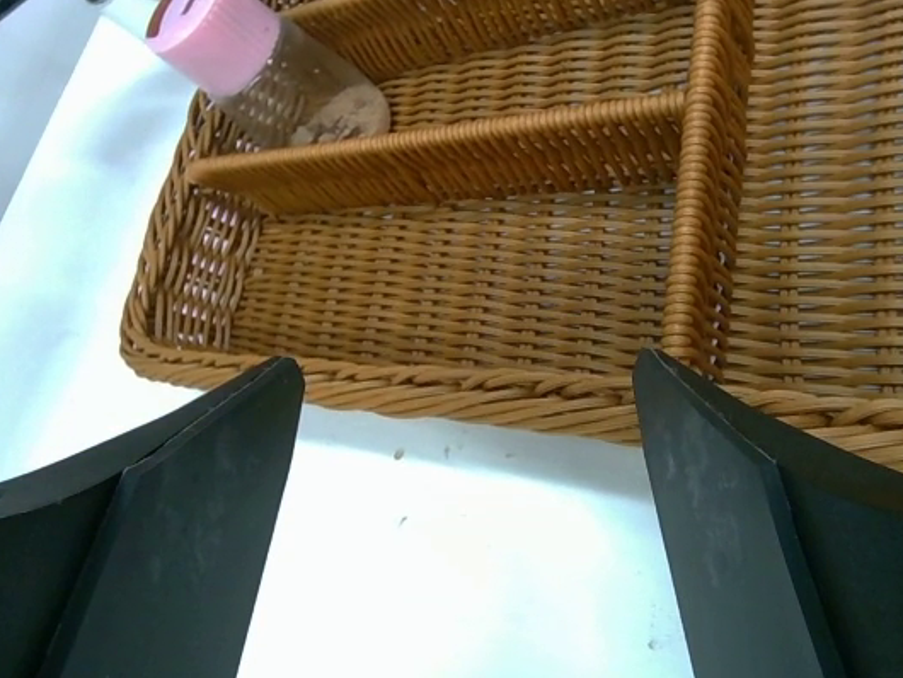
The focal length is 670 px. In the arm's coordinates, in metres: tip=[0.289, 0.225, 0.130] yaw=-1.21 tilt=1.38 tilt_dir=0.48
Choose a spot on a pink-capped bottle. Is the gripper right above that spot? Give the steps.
Pink-capped bottle: at (287, 89)
Spot straight below the gripper: (562, 418)
Gap right in the image ~ -0.119 m
Gap up in the image ~ 0.167 m
Image right, in the arm's axes = (cos(yaw), sin(yaw)) = (cos(-1.21), sin(-1.21)) = (0.353, -0.936)
Image up, in the arm's axes = (-sin(yaw), cos(yaw)) = (0.936, 0.353)
Move = gap right * image right + gap up * image up = -0.119 * (0.353, -0.936) + 0.167 * (0.936, 0.353) = (0.114, 0.170) m
New position = tip + move = (0.289, 0.225) + (0.114, 0.170) = (0.403, 0.395) m
Length of the move = sqrt(0.114**2 + 0.170**2) = 0.205 m
Lined up (within 0.02 m)? 0.205 >= 0.02, so no
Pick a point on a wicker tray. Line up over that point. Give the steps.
Wicker tray: at (881, 302)
Spot straight below the gripper: (562, 418)
Gap right in the image ~ 0.085 m
Gap up in the image ~ 0.034 m
Image right, in the arm's axes = (cos(yaw), sin(yaw)) = (cos(-1.21), sin(-1.21)) = (0.353, -0.936)
Image up, in the arm's axes = (-sin(yaw), cos(yaw)) = (0.936, 0.353)
Move = gap right * image right + gap up * image up = 0.085 * (0.353, -0.936) + 0.034 * (0.936, 0.353) = (0.062, -0.068) m
New position = tip + move = (0.289, 0.225) + (0.062, -0.068) = (0.351, 0.157) m
Length of the move = sqrt(0.062**2 + (-0.068)**2) = 0.092 m
Lined up already (within 0.02 m)? 0.092 >= 0.02, so no
